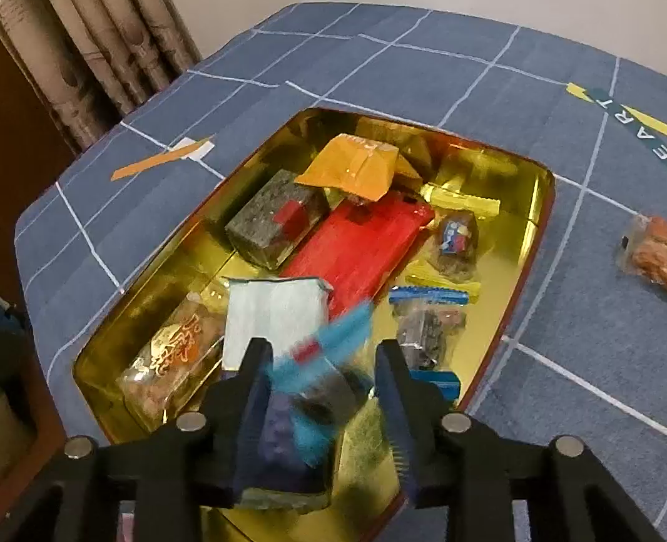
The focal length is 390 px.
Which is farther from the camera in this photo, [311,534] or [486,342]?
[486,342]

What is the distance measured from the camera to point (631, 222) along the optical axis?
0.195 meters

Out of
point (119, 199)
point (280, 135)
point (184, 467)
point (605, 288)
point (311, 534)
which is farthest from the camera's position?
point (119, 199)

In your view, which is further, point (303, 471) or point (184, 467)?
point (303, 471)

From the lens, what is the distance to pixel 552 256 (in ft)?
0.657

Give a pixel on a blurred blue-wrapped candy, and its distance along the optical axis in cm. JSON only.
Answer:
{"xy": [323, 353], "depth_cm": 12.1}

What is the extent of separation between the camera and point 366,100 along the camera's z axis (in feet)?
1.073

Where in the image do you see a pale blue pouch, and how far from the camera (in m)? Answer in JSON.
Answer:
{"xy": [267, 315], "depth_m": 0.190}

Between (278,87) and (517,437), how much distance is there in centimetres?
36.6

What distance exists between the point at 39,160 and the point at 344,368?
1.113 meters

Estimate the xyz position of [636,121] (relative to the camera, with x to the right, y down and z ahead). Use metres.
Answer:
(0.264, -0.123, 0.236)

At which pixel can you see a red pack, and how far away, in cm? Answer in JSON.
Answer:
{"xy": [361, 246], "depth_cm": 21.9}

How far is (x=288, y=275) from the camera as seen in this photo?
0.220 m

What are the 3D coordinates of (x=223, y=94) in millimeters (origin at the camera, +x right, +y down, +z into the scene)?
(-129, -206, 405)

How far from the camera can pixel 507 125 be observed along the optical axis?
267mm

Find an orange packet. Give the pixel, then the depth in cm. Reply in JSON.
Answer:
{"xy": [361, 165], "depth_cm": 21.7}

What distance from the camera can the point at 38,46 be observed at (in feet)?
1.982

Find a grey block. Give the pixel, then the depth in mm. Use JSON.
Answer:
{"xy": [273, 215], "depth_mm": 230}

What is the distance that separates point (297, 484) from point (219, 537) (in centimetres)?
6.0

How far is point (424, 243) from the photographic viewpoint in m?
0.224

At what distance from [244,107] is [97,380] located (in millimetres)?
304

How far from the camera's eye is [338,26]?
17.46 inches

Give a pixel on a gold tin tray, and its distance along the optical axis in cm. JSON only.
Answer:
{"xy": [530, 253], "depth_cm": 15.0}
